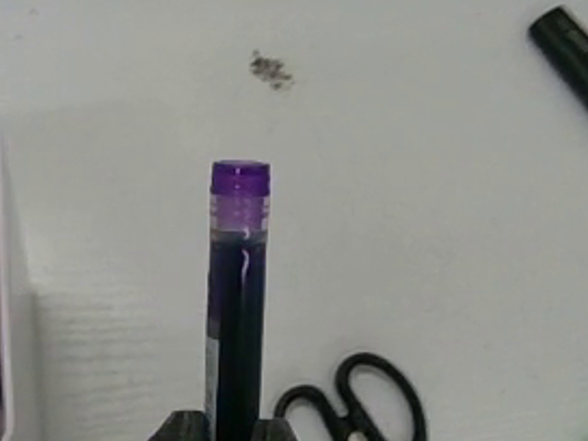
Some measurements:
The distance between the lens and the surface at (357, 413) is 13.4 inches.
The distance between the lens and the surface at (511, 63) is 17.0 inches.
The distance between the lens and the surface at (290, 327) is 14.0 inches.
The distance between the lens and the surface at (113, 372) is 13.1 inches.
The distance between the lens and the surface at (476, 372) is 14.4 inches.
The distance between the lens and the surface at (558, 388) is 14.6 inches.
